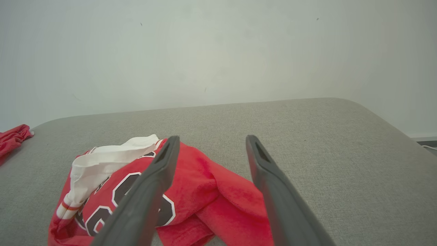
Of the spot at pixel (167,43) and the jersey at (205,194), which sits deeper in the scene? the spot at pixel (167,43)
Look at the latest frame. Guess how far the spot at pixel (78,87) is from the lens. approx. 67.3 cm
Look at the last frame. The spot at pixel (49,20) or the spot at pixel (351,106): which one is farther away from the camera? the spot at pixel (49,20)
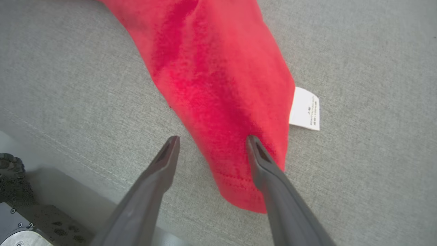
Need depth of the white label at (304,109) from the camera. approx. 11.9 cm
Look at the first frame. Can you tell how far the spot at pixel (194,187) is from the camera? approx. 18.5 cm
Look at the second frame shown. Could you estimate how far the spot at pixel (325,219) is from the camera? approx. 11.1 cm
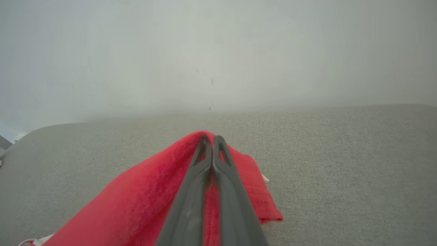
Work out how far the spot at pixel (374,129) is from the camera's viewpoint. approx. 23.1 cm
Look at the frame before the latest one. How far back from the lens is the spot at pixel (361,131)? approx. 12.4 cm
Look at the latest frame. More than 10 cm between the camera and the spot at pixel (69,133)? yes
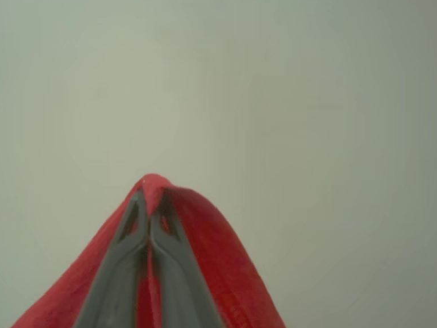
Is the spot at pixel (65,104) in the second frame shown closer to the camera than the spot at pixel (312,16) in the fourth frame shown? yes
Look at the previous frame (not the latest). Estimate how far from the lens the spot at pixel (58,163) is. approx. 23.1 cm
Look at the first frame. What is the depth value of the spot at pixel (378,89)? approx. 58.7 cm
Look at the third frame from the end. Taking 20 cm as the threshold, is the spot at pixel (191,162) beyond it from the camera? no
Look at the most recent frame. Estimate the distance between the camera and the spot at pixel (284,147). approx. 48.4 cm
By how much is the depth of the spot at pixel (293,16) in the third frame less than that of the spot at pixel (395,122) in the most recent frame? 17.1 cm
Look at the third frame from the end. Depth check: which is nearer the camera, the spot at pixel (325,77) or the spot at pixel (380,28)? the spot at pixel (325,77)
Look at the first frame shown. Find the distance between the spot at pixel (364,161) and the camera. approx. 25.9 cm
